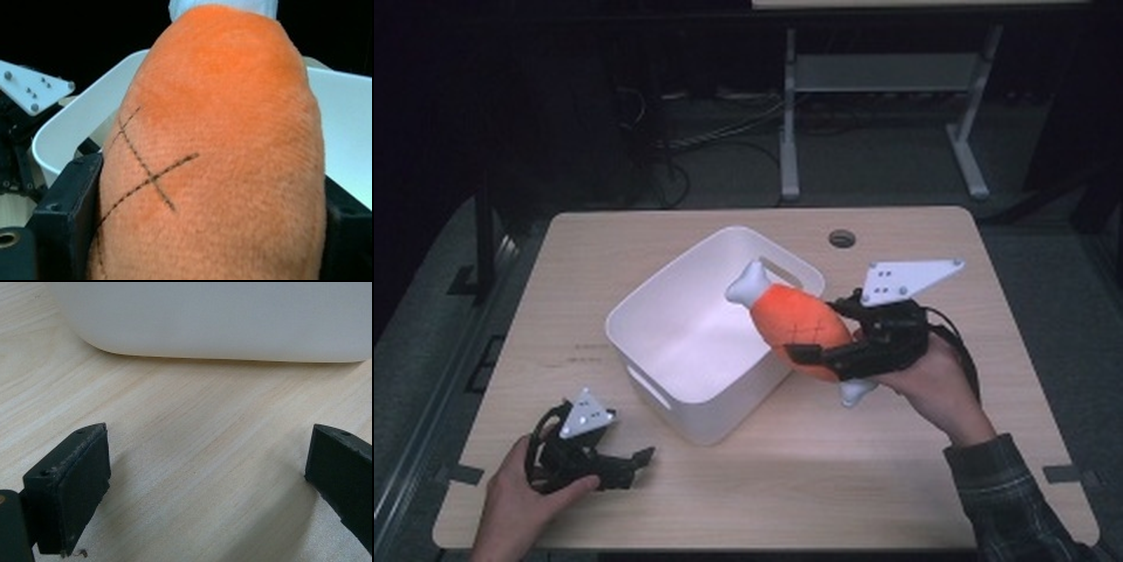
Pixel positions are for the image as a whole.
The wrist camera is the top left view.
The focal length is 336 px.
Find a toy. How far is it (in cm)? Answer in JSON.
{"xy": [213, 177], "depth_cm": 6.5}
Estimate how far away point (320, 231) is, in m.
0.069
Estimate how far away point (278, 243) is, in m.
0.062
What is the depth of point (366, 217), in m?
0.071
